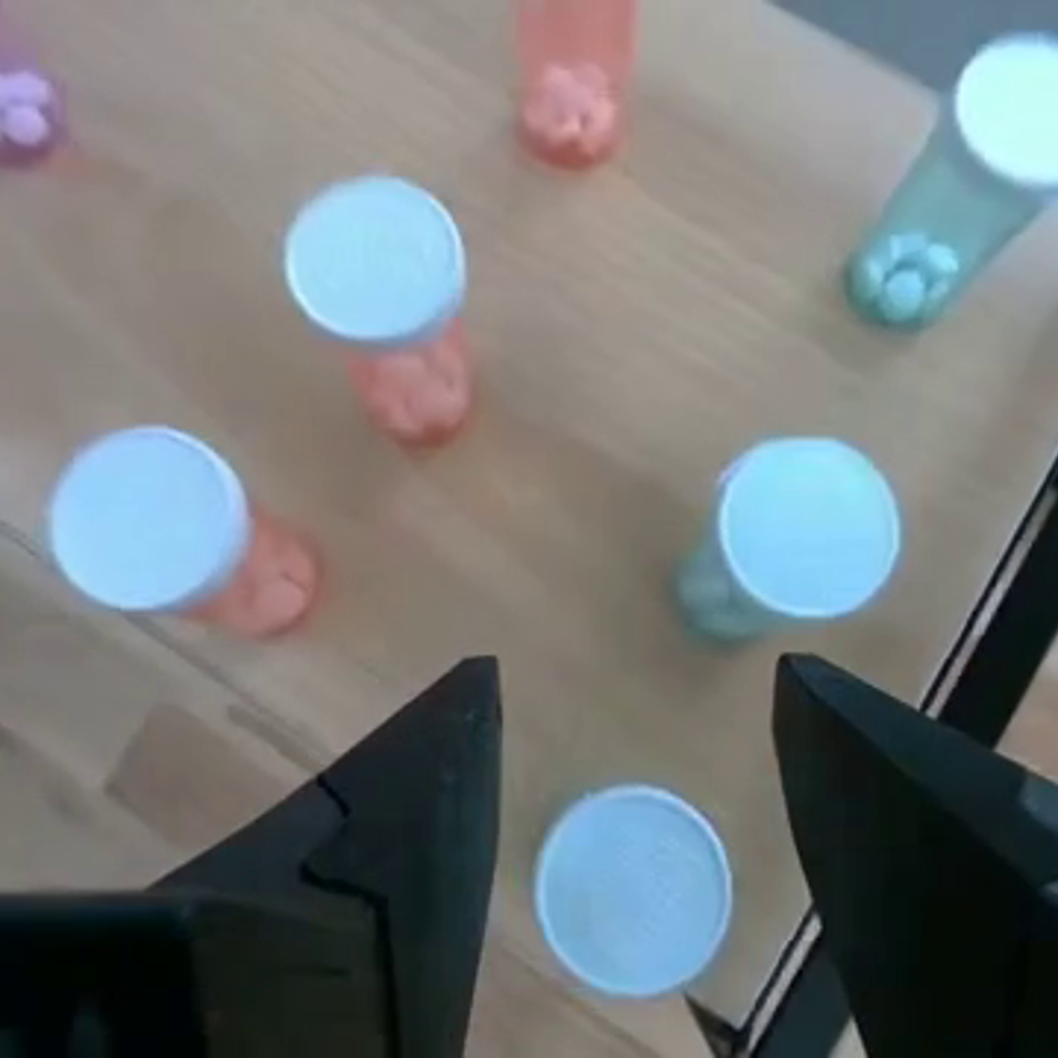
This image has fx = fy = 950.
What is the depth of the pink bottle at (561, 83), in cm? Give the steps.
Actual size ~ 2.2 cm
Edge pixels: (521, 83), (624, 83)
Size in the image = 624 - 521 = 103 px
Distance from the camera = focal length * actual size / size in the image = 950 * 2.2 / 103 = 20.3 cm
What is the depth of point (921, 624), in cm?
19.4
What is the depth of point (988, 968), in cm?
6.3
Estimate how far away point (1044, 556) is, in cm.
16.3
